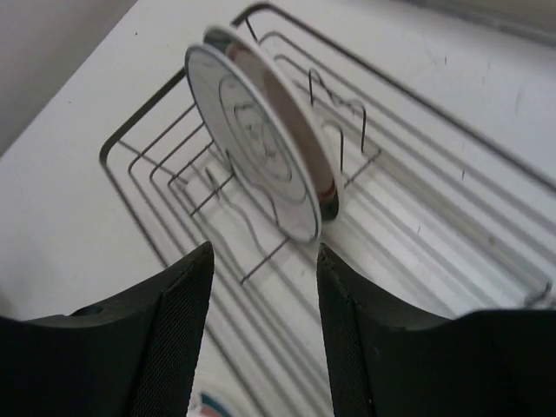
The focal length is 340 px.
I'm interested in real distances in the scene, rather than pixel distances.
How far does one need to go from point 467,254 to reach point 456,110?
161 mm

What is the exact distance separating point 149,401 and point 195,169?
0.406 metres

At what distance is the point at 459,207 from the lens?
33.9cm

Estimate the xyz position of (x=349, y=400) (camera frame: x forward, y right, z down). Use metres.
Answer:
(0.082, 0.017, 0.045)

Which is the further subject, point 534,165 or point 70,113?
point 70,113

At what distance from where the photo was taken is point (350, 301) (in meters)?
0.086

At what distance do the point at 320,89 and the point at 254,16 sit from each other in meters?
0.187

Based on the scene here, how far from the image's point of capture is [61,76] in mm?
652

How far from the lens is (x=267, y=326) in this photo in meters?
0.362

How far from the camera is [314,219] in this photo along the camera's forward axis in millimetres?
266

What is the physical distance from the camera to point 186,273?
0.353 ft

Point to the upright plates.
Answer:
(252,165)

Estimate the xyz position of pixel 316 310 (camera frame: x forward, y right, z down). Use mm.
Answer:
(351, 40, 100)

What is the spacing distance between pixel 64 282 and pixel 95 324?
495mm

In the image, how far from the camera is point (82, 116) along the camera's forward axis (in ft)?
1.901

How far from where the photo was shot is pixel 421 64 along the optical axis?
40.5cm

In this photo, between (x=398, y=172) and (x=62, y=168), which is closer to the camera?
(x=398, y=172)

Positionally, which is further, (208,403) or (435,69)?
(435,69)
